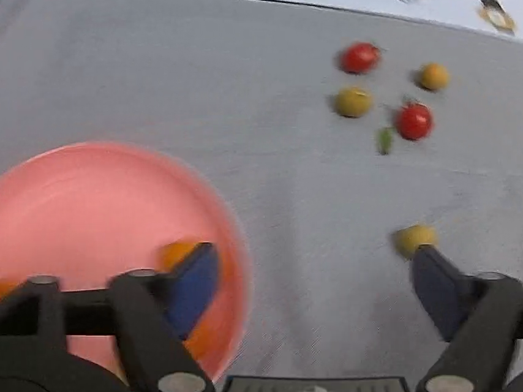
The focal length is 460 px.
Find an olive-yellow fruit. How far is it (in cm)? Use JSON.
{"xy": [434, 76], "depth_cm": 44.2}
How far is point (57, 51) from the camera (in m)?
0.365
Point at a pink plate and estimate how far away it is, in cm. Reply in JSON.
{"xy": [87, 212], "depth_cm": 28.5}
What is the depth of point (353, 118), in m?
0.409
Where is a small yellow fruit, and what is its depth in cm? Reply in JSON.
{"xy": [353, 101], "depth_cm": 40.0}
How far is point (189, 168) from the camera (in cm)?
34.0
